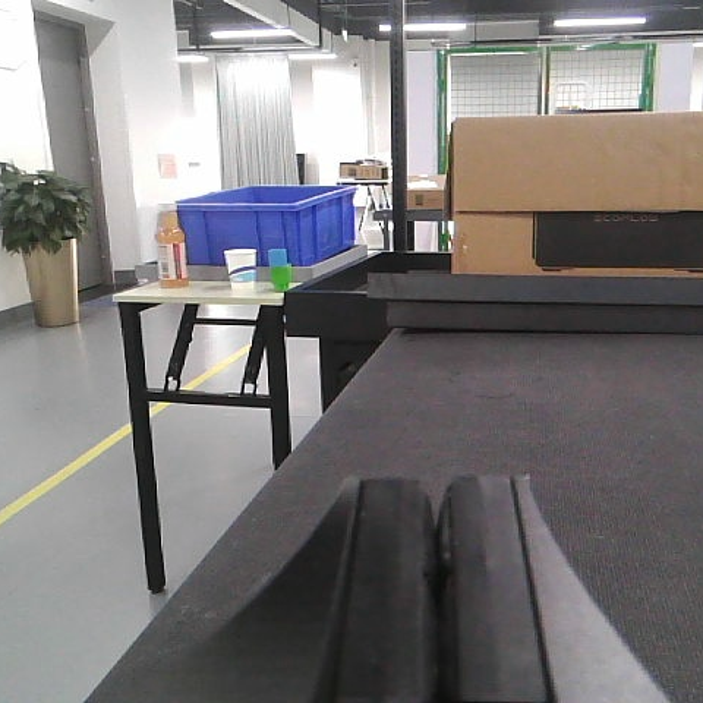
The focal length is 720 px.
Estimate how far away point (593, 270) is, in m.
1.078
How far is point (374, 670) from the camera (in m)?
0.069
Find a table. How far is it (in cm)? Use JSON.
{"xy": [192, 293], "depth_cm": 175.4}
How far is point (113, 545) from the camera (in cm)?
219.3
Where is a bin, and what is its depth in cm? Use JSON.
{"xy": [265, 223], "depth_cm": 179.1}
